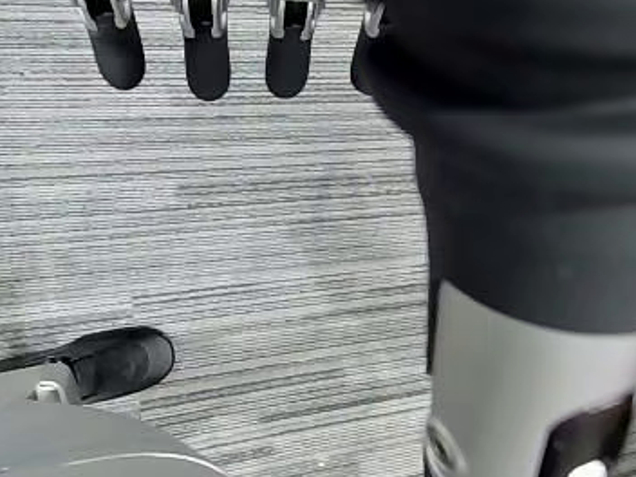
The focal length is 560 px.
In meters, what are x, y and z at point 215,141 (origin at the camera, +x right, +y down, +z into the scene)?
(-0.120, -0.112, 0.634)

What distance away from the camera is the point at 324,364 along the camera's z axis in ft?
2.162

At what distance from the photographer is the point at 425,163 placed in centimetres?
8.2

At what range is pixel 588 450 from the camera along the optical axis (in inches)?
3.82

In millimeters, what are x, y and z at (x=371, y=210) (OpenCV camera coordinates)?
(62, -35, 692)

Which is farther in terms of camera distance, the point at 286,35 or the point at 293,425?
the point at 293,425

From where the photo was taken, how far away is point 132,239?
0.599 metres

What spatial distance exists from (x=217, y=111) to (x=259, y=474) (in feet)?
1.341

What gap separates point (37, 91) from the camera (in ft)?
1.901

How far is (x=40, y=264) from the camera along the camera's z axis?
22.45 inches

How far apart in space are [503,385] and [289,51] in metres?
0.115

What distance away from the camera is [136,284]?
598 millimetres

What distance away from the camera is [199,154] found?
628 millimetres

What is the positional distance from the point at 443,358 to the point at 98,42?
121 mm

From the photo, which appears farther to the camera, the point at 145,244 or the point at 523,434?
the point at 145,244

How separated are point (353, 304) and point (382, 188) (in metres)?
0.147

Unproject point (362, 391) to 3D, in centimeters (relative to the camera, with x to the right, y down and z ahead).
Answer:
(4.8, 17.8, 67.3)

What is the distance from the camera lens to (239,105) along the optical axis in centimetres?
64.5

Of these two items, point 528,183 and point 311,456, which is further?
point 311,456

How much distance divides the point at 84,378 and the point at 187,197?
0.214 m

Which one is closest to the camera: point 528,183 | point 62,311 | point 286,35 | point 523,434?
point 528,183

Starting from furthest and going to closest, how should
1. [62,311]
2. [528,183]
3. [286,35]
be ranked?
[62,311] → [286,35] → [528,183]

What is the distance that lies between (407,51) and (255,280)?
0.576 metres
